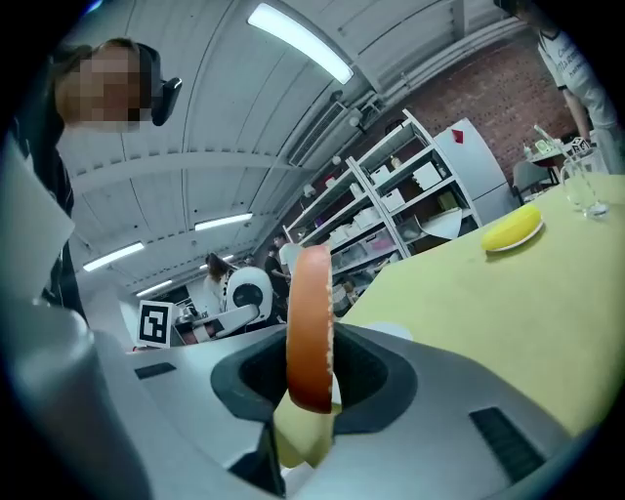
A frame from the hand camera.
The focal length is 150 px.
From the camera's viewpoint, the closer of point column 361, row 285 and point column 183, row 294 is point column 361, row 285.
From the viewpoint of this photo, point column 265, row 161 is 2.15 meters away.
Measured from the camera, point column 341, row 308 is 2.14 meters away.
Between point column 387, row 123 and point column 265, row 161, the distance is 2.16 meters.
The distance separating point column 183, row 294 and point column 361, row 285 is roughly 6.40 meters.
